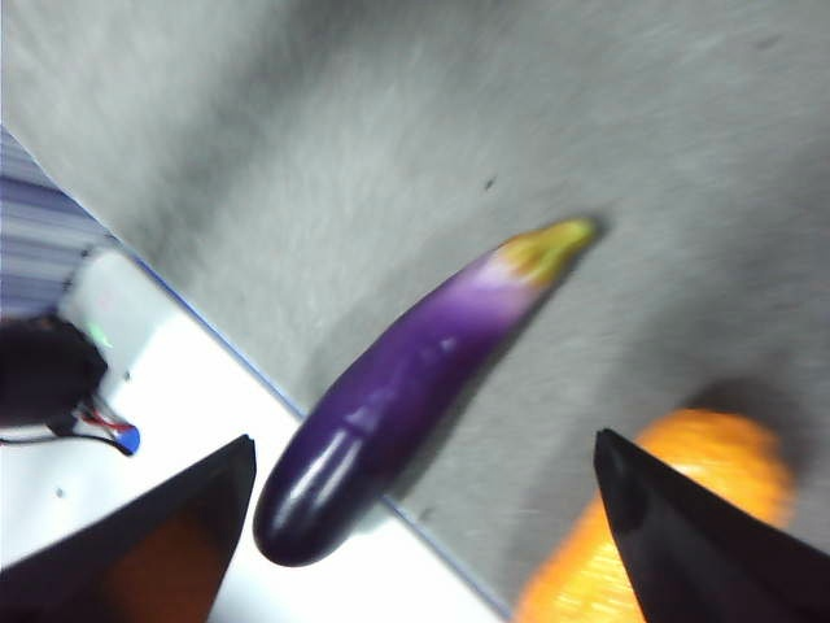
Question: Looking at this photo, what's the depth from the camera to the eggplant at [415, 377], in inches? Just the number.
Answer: 9.4

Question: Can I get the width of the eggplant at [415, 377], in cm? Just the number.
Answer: 4.3

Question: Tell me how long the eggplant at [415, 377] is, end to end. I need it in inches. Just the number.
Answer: 6.7

